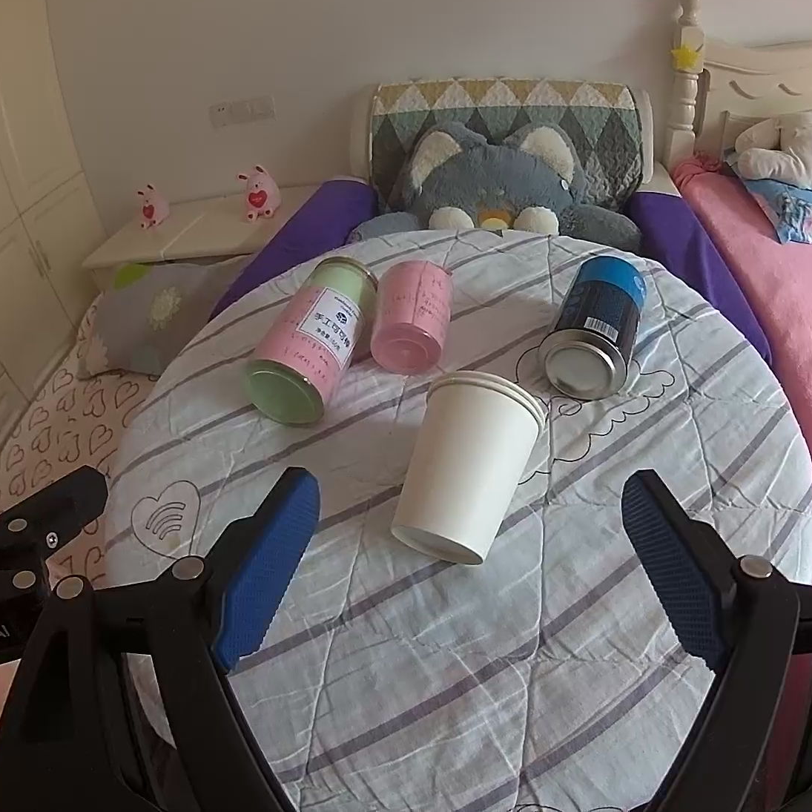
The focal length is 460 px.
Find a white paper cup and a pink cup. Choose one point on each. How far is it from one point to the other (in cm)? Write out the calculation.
White paper cup: pixel (483, 425), depth ≈ 24.1 cm
Pink cup: pixel (412, 318), depth ≈ 32.7 cm
Difference across the image ≈ 8.0 cm
Depth difference = 32.7 - 24.1 = 8.6 cm
Straight-line distance = √(difference across the image² + depth difference²) = √(8.0² + 8.6²) = 11.7 cm
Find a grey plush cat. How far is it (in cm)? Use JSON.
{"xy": [458, 181], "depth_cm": 93.1}
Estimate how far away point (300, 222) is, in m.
0.903
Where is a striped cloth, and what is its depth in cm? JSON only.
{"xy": [404, 679], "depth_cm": 18.9}
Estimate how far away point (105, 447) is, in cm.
81.9
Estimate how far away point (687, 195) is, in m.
0.995
